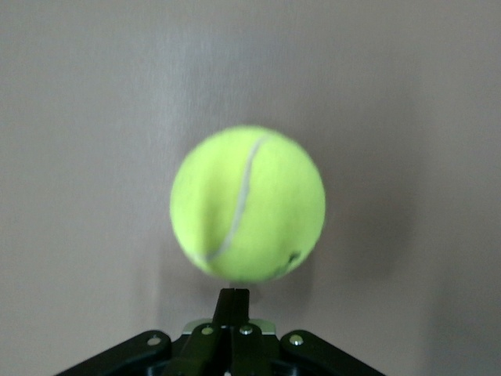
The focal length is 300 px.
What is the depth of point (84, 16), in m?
0.148
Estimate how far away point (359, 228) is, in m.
0.160
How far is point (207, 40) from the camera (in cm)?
14.9
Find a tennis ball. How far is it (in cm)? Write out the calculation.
Pixel: (247, 193)
Endpoints: (247, 125), (247, 282)
Apparent size = 282 - 125 = 157 px
Actual size ≈ 6.7 cm
Distance = focal length × actual size / apparent size = 300 × 6.7 / 157 = 12.8 cm
